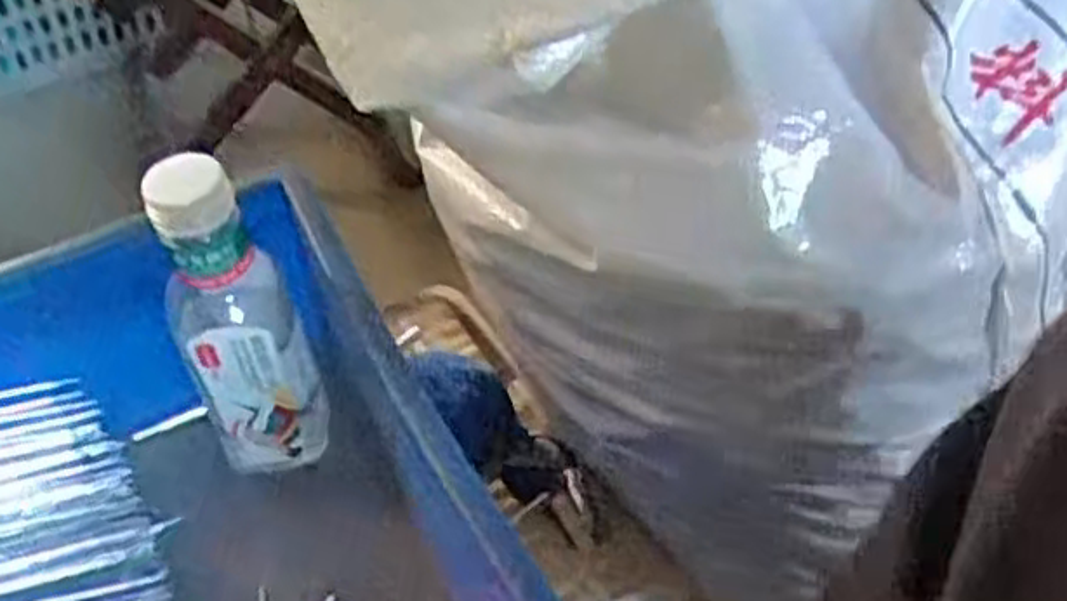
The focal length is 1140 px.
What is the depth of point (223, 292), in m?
0.578
